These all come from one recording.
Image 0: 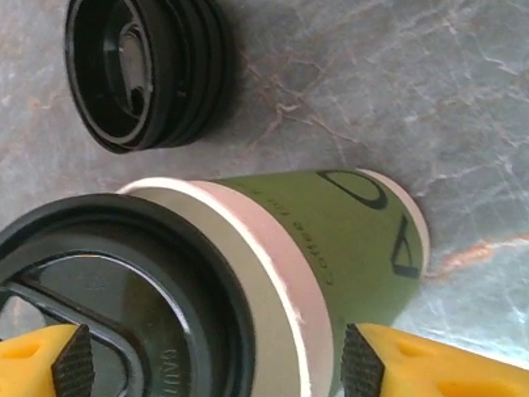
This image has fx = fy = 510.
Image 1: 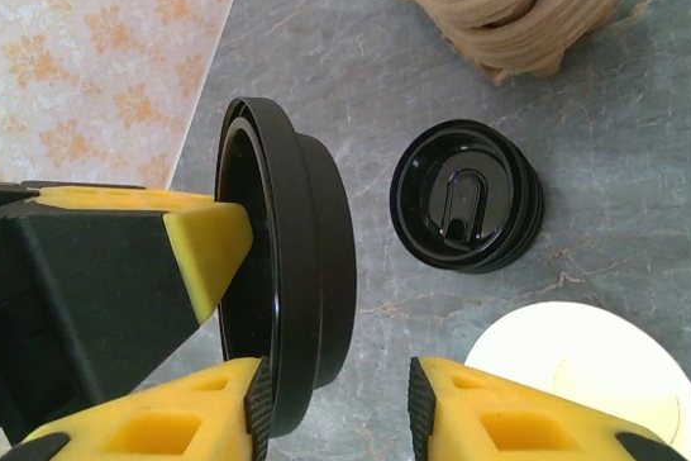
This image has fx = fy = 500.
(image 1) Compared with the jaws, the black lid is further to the right in the image.
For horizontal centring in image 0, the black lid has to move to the right.
